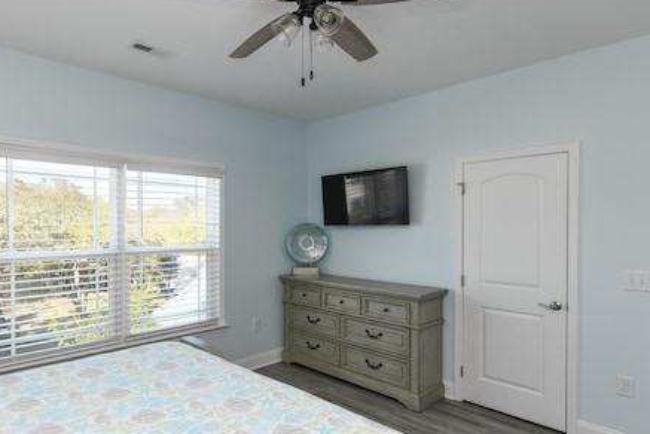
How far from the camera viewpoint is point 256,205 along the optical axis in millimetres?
4006

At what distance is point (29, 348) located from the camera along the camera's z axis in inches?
98.2

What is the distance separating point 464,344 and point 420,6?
2466 mm

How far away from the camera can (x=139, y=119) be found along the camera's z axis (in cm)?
314

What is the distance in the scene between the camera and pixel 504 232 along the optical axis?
10.7 ft

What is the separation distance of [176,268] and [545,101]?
3047 mm

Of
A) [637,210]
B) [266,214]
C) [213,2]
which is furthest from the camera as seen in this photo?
[266,214]

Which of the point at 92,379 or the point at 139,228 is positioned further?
the point at 139,228

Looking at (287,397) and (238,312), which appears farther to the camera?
(238,312)

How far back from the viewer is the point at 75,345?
2.70 meters

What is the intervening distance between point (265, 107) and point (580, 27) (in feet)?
7.81

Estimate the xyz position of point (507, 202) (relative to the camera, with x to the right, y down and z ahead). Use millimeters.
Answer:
(1318, -85, 3269)

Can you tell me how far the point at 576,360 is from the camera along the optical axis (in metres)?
2.94

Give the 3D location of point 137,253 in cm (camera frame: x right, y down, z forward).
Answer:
(-150, 29, 308)

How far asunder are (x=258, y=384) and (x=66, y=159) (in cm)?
211

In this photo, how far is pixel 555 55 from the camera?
3.06 m

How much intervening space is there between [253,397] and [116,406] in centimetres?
55

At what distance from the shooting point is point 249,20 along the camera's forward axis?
231 cm

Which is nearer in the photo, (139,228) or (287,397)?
(287,397)

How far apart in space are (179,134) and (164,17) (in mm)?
1282

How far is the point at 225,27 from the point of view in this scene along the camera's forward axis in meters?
2.38

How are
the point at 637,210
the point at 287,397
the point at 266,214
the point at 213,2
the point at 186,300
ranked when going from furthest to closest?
the point at 266,214 → the point at 186,300 → the point at 637,210 → the point at 213,2 → the point at 287,397

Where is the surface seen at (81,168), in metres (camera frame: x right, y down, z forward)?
(-1.77, -0.35, 2.79)
